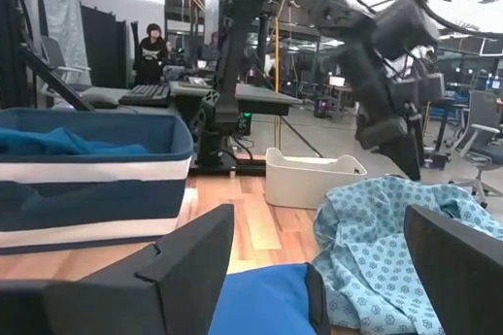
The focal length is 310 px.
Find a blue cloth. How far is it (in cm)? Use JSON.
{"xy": [10, 142], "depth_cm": 32.8}
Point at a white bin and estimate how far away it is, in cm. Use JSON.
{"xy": [301, 178], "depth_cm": 58.2}
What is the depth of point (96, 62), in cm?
478.6
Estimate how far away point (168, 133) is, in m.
0.636
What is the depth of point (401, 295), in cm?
34.9
